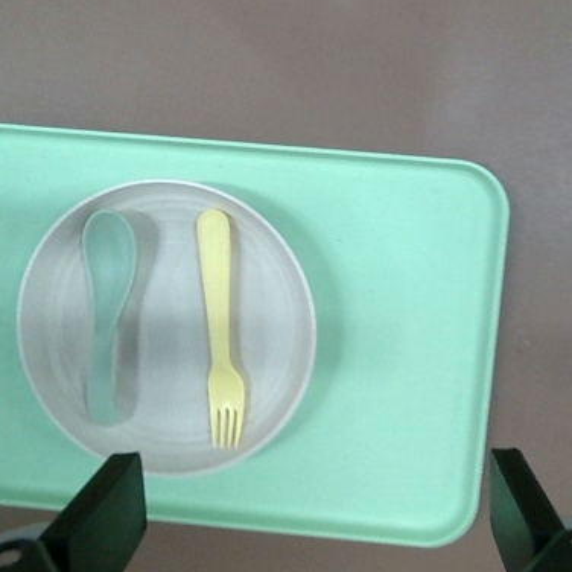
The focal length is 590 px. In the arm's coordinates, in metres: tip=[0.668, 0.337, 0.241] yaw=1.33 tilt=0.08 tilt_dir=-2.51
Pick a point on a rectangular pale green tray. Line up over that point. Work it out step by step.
Rectangular pale green tray: pixel (394, 236)
Spot straight below the gripper: (358, 309)
Offset right in the image ≈ 0.025 m
Offset up in the image ≈ 0.049 m
Image right, in the arm's axes = (cos(yaw), sin(yaw)) = (cos(1.33), sin(1.33)) = (0.238, 0.971)
Image up, in the arm's axes = (-sin(yaw), cos(yaw)) = (-0.971, 0.238)
Move = offset right × image right + offset up × image up = 0.025 × (0.238, 0.971) + 0.049 × (-0.971, 0.238) = (-0.042, 0.036) m
Goal = tip + move = (0.668, 0.337) + (-0.042, 0.036) = (0.626, 0.373) m
Length of the move = √((-0.042)² + 0.036²) = 0.055 m
Lined up already (within 0.02 m)? 0.055 ≥ 0.02, so no
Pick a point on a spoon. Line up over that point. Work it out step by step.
Spoon: pixel (107, 235)
Spot straight below the gripper: (358, 309)
Offset right in the image ≈ -0.164 m
Offset up in the image ≈ 0.055 m
Image right, in the arm's axes = (cos(yaw), sin(yaw)) = (cos(1.33), sin(1.33)) = (0.238, 0.971)
Image up, in the arm's axes = (-sin(yaw), cos(yaw)) = (-0.971, 0.238)
Move = offset right × image right + offset up × image up = -0.164 × (0.238, 0.971) + 0.055 × (-0.971, 0.238) = (-0.092, -0.146) m
Goal = tip + move = (0.668, 0.337) + (-0.092, -0.146) = (0.576, 0.191) m
Length of the move = √((-0.092)² + (-0.146)²) = 0.173 m
Lined up already (within 0.02 m)? 0.173 ≥ 0.02, so no
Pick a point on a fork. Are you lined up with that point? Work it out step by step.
Fork: pixel (225, 387)
Spot straight below the gripper: (358, 309)
Offset right in the image ≈ -0.091 m
Offset up in the image ≈ -0.051 m
Image right, in the arm's axes = (cos(yaw), sin(yaw)) = (cos(1.33), sin(1.33)) = (0.238, 0.971)
Image up, in the arm's axes = (-sin(yaw), cos(yaw)) = (-0.971, 0.238)
Move = offset right × image right + offset up × image up = -0.091 × (0.238, 0.971) + (-0.051) × (-0.971, 0.238) = (0.028, -0.100) m
Goal = tip + move = (0.668, 0.337) + (0.028, -0.100) = (0.696, 0.237) m
Length of the move = √(0.028² + (-0.100)²) = 0.104 m
Lined up (within 0.02 m)? 0.104 ≥ 0.02, so no
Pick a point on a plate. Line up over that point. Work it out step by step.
Plate: pixel (162, 341)
Spot straight below the gripper: (358, 309)
Offset right in the image ≈ -0.136 m
Offset up in the image ≈ -0.020 m
Image right, in the arm's axes = (cos(yaw), sin(yaw)) = (cos(1.33), sin(1.33)) = (0.238, 0.971)
Image up, in the arm's axes = (-sin(yaw), cos(yaw)) = (-0.971, 0.238)
Move = offset right × image right + offset up × image up = -0.136 × (0.238, 0.971) + (-0.020) × (-0.971, 0.238) = (-0.013, -0.137) m
Goal = tip + move = (0.668, 0.337) + (-0.013, -0.137) = (0.655, 0.200) m
Length of the move = √((-0.013)² + (-0.137)²) = 0.138 m
Lined up already (within 0.02 m)? 0.138 ≥ 0.02, so no
